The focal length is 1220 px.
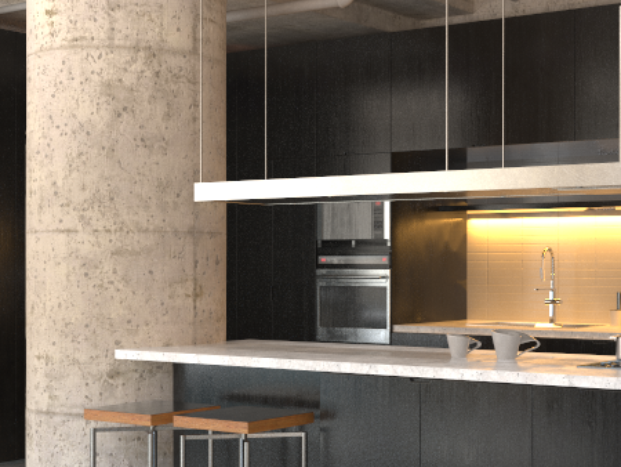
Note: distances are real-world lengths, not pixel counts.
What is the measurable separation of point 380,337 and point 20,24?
3.57m

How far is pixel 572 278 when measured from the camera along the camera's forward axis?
8828 millimetres

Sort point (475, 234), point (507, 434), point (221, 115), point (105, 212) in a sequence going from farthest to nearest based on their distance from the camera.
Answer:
point (475, 234) > point (221, 115) > point (105, 212) > point (507, 434)

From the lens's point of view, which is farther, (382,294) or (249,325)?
(249,325)

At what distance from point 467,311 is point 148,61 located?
3832mm

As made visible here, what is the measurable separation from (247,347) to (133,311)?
62cm

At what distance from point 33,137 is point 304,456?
235 centimetres

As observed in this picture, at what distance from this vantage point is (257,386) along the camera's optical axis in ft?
20.2

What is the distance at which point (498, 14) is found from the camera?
930 cm

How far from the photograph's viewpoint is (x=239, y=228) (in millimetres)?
9555

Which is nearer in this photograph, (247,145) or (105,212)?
(105,212)

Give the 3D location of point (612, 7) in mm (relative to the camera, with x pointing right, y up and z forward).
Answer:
(1893, 1423, 7580)

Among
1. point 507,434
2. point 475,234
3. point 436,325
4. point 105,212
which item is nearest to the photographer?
point 507,434

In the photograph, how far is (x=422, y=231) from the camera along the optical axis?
895 centimetres

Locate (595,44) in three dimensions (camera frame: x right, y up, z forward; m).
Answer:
(1.80, 1.20, 7.65)

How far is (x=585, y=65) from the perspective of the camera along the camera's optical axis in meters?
7.69

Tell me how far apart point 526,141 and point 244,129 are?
2.49 meters

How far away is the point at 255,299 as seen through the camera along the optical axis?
9431 mm

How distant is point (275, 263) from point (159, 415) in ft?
12.1

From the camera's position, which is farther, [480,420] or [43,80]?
[43,80]

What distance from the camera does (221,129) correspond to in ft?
22.7

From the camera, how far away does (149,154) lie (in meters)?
6.52

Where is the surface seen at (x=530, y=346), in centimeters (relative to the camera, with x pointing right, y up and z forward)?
(144, -74, 790)
